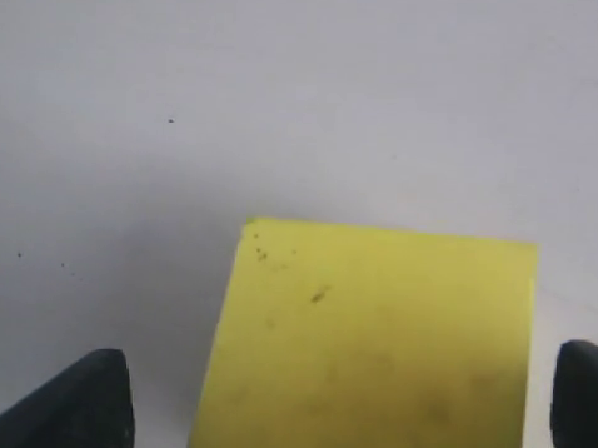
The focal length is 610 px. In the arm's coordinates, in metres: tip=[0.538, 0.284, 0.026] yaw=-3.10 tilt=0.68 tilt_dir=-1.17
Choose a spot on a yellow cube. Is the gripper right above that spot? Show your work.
Yellow cube: at (359, 421)
Going straight down, the gripper lands at: (342, 392)
Offset right in the picture ≈ 0.005 m
Offset up in the picture ≈ -0.005 m
Picture right, in the arm's axes = (cos(yaw), sin(yaw)) = (cos(-3.10), sin(-3.10)) = (-0.999, -0.042)
Picture up, in the arm's axes = (-sin(yaw), cos(yaw)) = (0.042, -0.999)
Move = offset right × picture right + offset up × picture up = 0.005 × (-0.999, -0.042) + (-0.005) × (0.042, -0.999) = (-0.005, 0.005) m
Target = tip + move = (0.538, 0.284) + (-0.005, 0.005) = (0.533, 0.289) m
Length of the move = √((-0.005)² + 0.005²) = 0.007 m
Lined up (within 0.02 m)? 0.007 < 0.02, so yes
